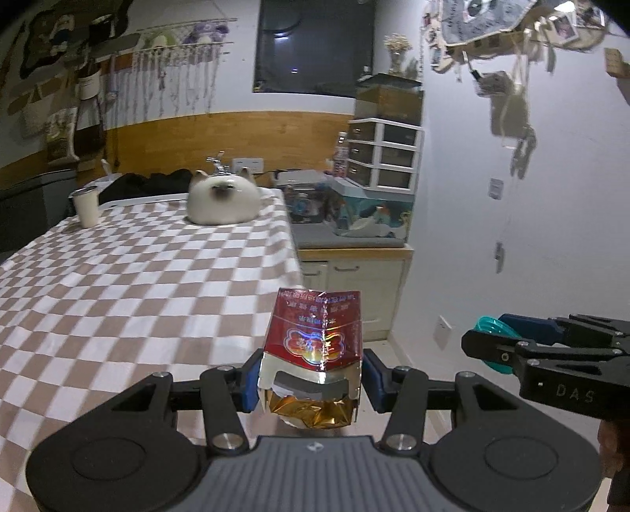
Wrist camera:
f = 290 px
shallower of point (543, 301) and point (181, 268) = Point (181, 268).
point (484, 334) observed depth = 14.7 centimetres.
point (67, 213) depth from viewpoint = 118.5 centimetres.
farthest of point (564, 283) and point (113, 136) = Point (113, 136).
